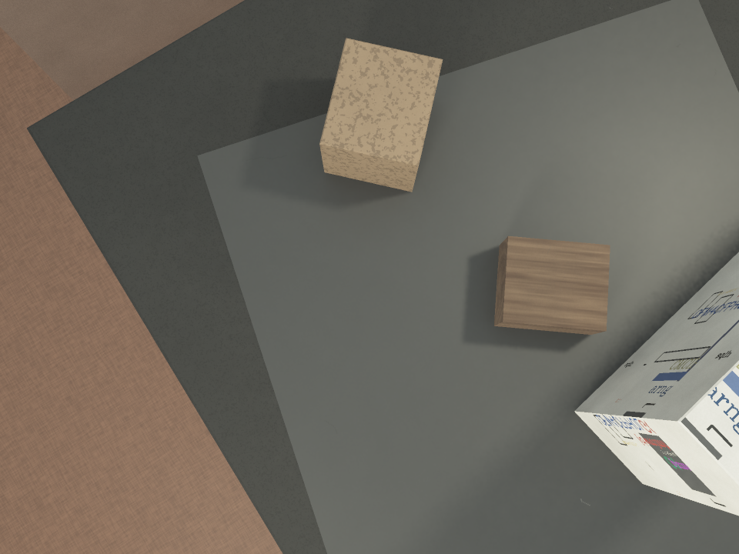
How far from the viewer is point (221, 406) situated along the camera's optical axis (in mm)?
484

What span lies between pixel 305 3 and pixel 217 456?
1.02 m

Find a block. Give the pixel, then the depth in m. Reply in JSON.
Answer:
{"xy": [552, 285], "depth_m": 0.466}

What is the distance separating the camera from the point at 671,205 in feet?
1.66

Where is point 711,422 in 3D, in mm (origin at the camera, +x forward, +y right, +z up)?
(326, 145, -62)

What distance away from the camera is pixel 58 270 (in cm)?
142.6

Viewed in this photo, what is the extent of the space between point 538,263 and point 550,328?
0.141ft

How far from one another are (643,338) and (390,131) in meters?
0.21

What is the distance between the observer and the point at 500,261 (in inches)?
19.25

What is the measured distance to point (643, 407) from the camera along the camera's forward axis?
38.0 centimetres

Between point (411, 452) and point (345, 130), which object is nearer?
point (345, 130)

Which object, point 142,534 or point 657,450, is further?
point 142,534

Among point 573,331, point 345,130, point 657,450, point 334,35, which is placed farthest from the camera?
point 334,35

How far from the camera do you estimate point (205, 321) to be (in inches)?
19.35

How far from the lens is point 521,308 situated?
0.46 metres

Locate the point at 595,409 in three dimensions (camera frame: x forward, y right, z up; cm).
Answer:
(44.7, 13.1, -7.7)

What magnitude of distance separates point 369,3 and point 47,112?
113.5 centimetres

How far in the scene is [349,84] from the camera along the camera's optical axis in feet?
1.48
